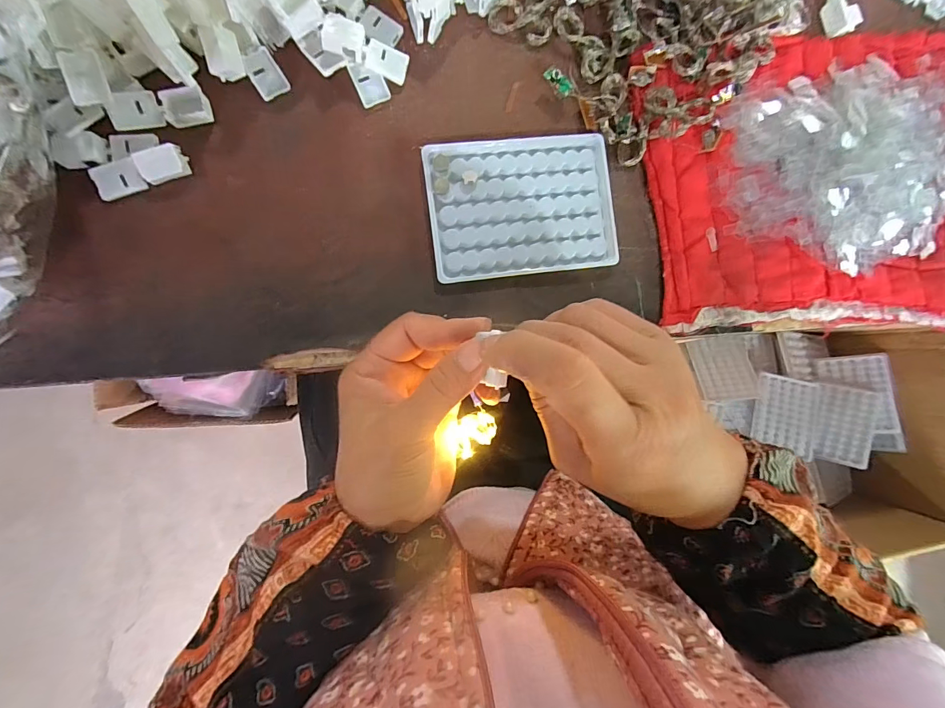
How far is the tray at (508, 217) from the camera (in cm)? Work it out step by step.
Opposite edges: (429, 217), (612, 198)
True span ≈ 13.0 cm
Apparent span = √((612 - 429)² + (217 - 198)²) = 184 px
Focal length ≈ 420 px
Distance from the camera = focal length · true span / apparent span = 420 · 13.0 / 184 = 29.7 cm
